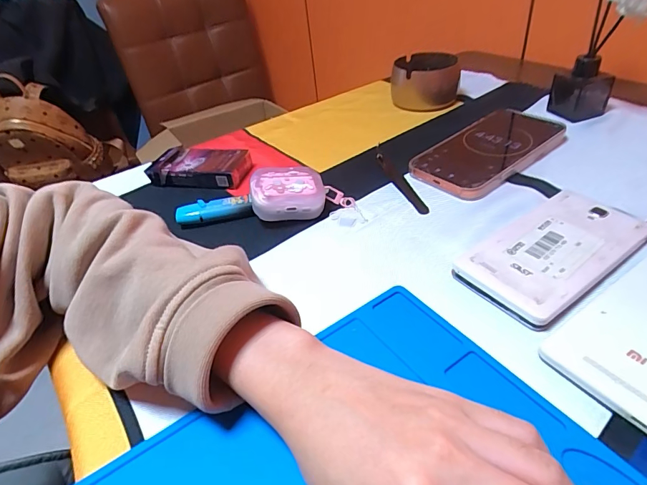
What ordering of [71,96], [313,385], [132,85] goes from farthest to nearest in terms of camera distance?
[132,85] > [71,96] > [313,385]

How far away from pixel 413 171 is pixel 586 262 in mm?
176

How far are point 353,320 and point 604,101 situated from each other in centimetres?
40.6

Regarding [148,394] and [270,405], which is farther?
[148,394]

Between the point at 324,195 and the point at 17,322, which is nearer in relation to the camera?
the point at 17,322

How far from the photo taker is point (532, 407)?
21.5 centimetres

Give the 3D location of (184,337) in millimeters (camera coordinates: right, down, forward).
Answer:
(-71, 48, 208)

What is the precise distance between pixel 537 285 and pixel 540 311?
0.88 inches

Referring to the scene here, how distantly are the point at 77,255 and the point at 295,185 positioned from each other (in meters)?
0.175

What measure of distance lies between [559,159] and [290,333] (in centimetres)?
34.4

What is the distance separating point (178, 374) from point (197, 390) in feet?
0.049

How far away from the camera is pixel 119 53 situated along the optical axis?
45.39 inches

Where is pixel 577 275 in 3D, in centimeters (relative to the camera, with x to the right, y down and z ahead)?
(16.8, 2.2, 27.0)

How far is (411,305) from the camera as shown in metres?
0.276

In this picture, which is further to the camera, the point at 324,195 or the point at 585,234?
the point at 324,195

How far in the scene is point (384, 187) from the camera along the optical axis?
399 millimetres

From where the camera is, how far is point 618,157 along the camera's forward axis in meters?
0.400

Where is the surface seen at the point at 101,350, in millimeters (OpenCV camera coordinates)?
(-133, 64, 245)

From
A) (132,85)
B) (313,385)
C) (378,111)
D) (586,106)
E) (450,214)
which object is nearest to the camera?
(313,385)

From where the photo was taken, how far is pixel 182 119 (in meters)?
1.125

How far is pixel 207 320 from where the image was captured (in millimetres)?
205

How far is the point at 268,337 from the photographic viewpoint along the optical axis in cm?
21.9

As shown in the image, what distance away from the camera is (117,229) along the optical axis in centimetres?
26.3
